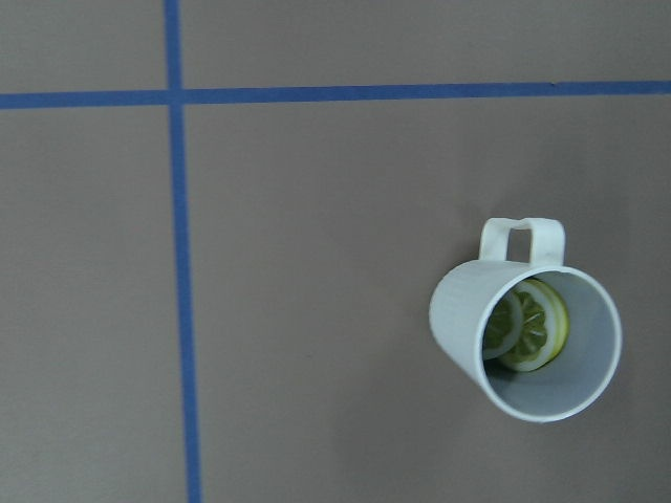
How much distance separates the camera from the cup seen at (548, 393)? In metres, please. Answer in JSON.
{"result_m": 0.262}

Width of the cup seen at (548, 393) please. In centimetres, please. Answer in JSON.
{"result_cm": 9.7}

